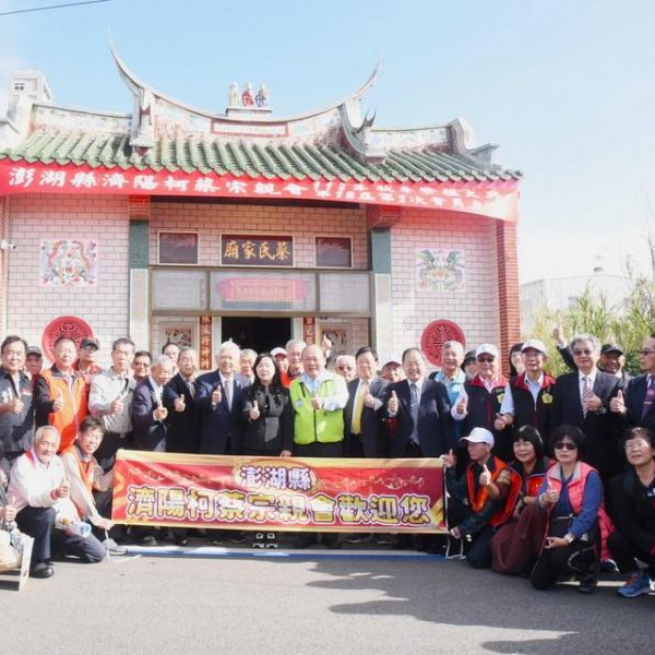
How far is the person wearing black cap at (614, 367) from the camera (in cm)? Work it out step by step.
Opposite edges: (600, 353), (630, 377)
Real size ≈ 33.9 cm
Apparent size = sqrt((630 - 600)^2 + (377 - 353)^2) = 38 px
Focal length ≈ 660 px
Distance = focal length * real size / apparent size = 660 * 33.9 / 38 = 588.8 cm
